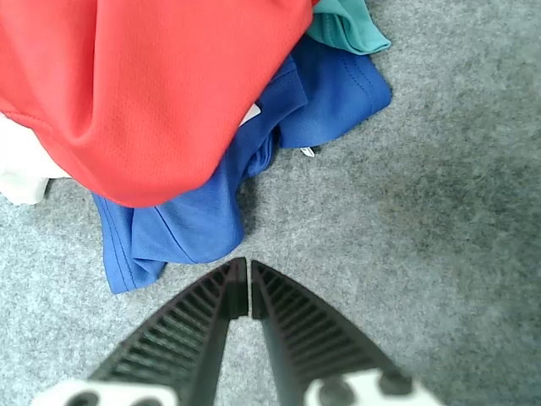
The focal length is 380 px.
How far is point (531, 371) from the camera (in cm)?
21.3
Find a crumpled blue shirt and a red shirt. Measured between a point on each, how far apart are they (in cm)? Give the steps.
Crumpled blue shirt: pixel (195, 220), depth ≈ 22.9 cm
Red shirt: pixel (170, 85), depth ≈ 13.3 cm
Gap across the image ≈ 5.2 cm
Depth gap = 22.9 - 13.3 = 9.6 cm
Straight-line distance = √(gap across the image² + depth gap²) = √(5.2² + 9.6²) = 10.9 cm
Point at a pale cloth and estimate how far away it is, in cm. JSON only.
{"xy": [21, 178], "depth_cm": 26.4}
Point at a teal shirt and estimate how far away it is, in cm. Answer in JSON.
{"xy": [347, 29], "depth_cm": 21.2}
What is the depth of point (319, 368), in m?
0.081
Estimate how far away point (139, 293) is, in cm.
26.4
